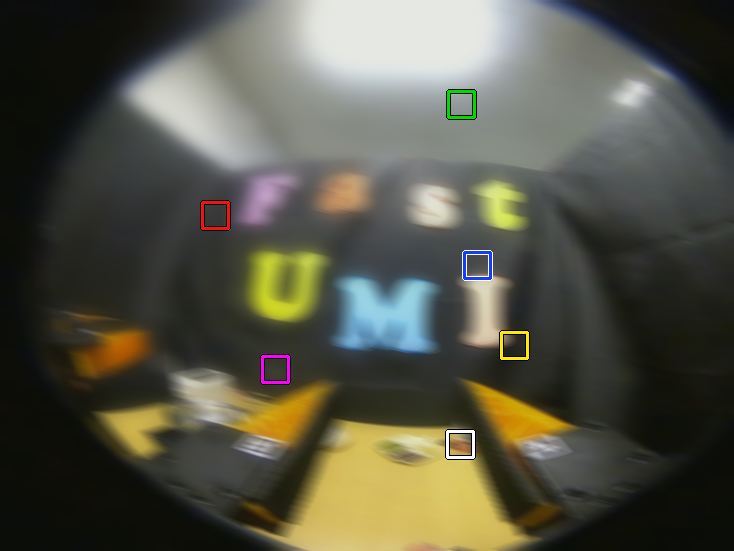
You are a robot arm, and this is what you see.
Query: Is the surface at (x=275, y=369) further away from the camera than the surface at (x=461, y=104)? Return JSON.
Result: {"estimate": false}
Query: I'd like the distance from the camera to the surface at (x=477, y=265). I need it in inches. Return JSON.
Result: {"estimate_in": 35}
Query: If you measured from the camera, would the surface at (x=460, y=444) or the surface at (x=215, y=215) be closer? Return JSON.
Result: {"estimate": "surface at (x=460, y=444)"}
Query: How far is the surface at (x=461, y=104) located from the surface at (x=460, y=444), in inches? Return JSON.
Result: {"estimate_in": 103}
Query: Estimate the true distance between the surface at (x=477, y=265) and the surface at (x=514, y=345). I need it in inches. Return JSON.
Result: {"estimate_in": 15}
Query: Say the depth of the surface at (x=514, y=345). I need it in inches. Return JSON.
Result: {"estimate_in": 31}
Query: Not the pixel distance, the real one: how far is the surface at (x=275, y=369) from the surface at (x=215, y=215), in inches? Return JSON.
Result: {"estimate_in": 39}
